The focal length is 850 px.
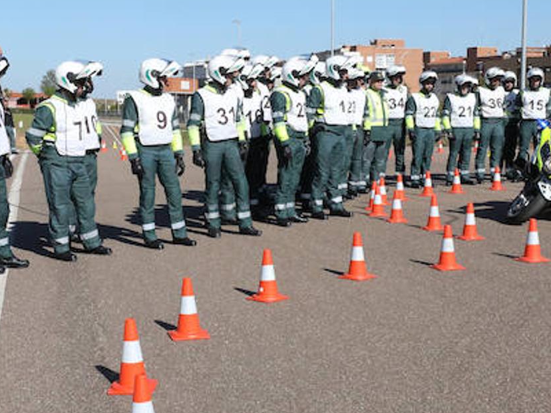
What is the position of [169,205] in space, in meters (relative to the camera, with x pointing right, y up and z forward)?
(-1.30, 0.01, 10.35)

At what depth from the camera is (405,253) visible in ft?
32.4

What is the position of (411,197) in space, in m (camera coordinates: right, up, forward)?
(2.43, 0.16, 15.57)

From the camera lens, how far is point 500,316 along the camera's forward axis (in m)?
6.96

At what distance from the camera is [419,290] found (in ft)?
25.9

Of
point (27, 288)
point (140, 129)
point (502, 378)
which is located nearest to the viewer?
point (502, 378)

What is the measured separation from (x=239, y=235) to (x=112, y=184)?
8882mm

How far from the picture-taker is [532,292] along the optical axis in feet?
25.7

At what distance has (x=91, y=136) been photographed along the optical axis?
9.56m

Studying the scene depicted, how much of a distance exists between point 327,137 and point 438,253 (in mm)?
3193

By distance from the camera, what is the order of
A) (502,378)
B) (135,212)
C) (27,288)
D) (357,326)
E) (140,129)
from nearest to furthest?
1. (502,378)
2. (357,326)
3. (27,288)
4. (140,129)
5. (135,212)

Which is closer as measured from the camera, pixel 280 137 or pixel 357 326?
pixel 357 326

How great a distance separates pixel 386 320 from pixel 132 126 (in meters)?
4.67

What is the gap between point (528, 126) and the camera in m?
17.8

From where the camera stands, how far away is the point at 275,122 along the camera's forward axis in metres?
11.6

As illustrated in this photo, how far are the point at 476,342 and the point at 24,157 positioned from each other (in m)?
27.6

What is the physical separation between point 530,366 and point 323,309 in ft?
6.46

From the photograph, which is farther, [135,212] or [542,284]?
[135,212]

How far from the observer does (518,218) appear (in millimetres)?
12065

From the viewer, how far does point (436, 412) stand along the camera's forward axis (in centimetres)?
478

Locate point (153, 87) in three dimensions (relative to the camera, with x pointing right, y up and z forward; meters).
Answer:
(-1.47, 1.44, 10.16)

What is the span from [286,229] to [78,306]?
17.0ft

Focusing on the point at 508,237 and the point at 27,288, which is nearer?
the point at 27,288
